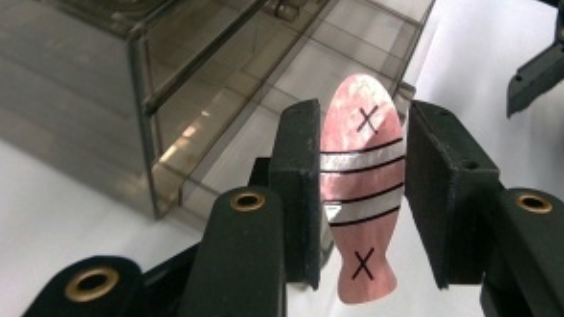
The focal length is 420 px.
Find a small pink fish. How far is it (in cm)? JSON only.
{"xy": [359, 189], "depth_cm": 9.9}
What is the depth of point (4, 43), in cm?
12.9
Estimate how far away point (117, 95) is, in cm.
12.2
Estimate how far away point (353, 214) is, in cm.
9.9
